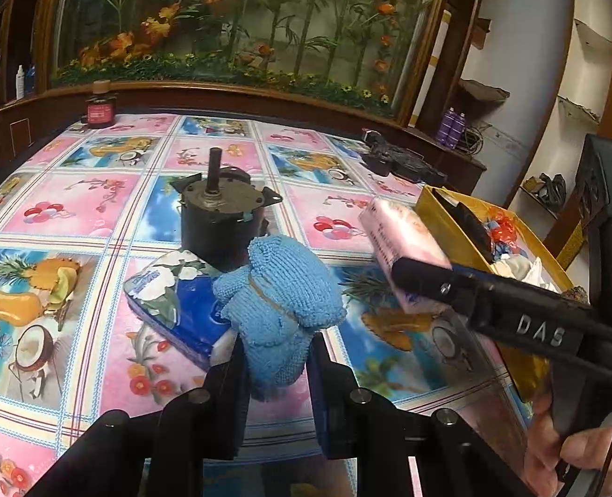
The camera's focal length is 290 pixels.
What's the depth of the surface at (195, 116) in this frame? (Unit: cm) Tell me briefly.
Close to 50.7 cm.
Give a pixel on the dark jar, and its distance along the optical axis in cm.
(101, 111), 36.1 cm
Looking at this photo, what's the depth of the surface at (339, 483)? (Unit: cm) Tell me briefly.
Approximately 10.6 cm.
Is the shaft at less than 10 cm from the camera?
nope
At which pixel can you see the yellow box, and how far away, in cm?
(438, 210), 33.4 cm
